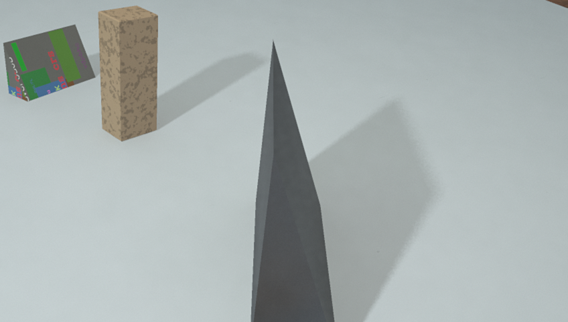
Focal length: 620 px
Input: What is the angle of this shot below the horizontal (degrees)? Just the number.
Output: 29
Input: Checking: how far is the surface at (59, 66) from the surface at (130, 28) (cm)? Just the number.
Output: 14
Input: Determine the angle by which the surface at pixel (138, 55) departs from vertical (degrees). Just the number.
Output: 0
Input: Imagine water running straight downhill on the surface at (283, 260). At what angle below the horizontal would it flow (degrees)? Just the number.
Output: 90
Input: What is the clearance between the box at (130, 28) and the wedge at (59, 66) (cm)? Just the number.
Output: 8
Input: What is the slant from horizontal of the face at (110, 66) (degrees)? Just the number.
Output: 90
